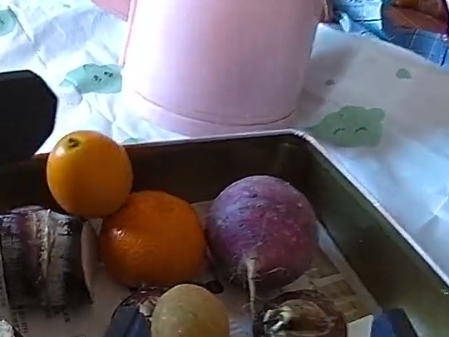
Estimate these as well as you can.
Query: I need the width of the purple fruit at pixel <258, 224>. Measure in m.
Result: 0.048 meters
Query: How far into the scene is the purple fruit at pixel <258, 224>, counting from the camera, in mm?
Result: 213 millimeters
